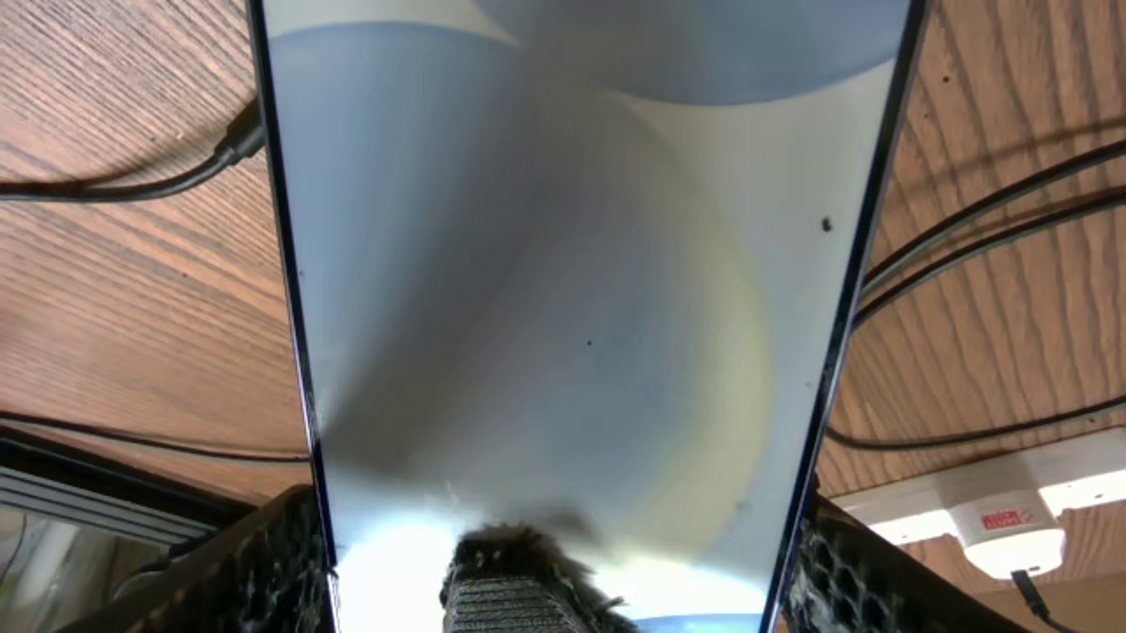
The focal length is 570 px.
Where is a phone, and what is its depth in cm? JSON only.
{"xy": [581, 174], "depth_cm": 6.9}
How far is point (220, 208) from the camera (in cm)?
18.3
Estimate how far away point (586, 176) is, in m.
0.069
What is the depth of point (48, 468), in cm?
30.1
